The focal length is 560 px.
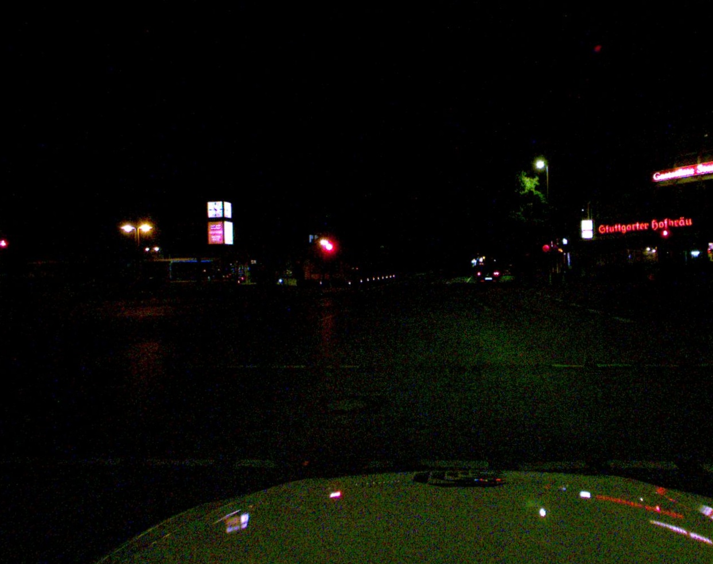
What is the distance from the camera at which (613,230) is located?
36.4 m

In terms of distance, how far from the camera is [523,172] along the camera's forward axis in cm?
3625

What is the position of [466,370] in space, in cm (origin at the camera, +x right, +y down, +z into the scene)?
(159, 126, 789)

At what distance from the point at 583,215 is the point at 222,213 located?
28885 millimetres

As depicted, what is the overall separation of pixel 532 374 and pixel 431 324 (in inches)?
264

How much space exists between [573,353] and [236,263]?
48985mm

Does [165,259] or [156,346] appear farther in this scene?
[165,259]

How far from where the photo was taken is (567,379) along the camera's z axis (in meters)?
6.95

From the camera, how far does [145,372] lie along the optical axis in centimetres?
890

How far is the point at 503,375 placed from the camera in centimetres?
728

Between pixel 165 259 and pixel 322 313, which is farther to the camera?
pixel 165 259

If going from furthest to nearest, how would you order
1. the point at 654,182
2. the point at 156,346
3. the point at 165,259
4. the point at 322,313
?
the point at 165,259 > the point at 654,182 > the point at 322,313 > the point at 156,346

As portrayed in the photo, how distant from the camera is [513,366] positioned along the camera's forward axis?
26.1 ft

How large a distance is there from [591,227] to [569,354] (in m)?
33.9

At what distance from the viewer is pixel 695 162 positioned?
3125 cm

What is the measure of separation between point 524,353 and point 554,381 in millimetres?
2213

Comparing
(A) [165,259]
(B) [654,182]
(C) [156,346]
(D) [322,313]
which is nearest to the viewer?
(C) [156,346]

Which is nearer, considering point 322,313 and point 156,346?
point 156,346

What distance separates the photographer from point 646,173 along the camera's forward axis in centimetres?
3422

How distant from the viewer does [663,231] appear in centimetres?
2797

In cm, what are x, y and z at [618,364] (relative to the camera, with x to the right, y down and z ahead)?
(386, 122, 774)

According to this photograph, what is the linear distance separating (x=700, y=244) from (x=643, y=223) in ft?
12.7

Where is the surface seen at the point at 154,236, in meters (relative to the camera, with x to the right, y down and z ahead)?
(-10.40, -2.41, 31.57)
